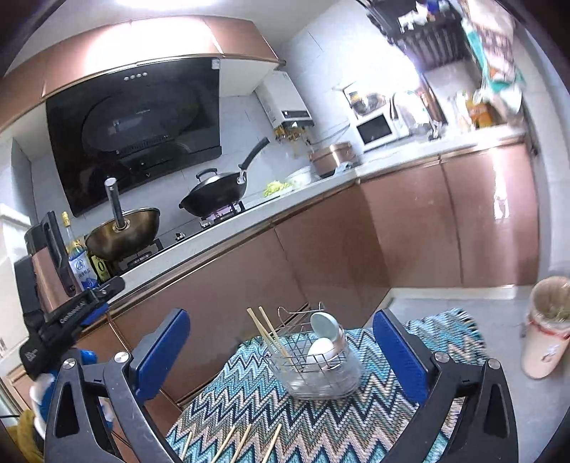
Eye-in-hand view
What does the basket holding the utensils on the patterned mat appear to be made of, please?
Metal wire and clear plastic
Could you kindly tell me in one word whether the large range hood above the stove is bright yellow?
Black
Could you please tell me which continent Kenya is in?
Africa
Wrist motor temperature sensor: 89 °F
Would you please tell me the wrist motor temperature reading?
89 °F
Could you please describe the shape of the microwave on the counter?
The microwave is a rectangular box.
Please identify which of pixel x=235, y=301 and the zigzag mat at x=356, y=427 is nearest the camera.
the zigzag mat at x=356, y=427
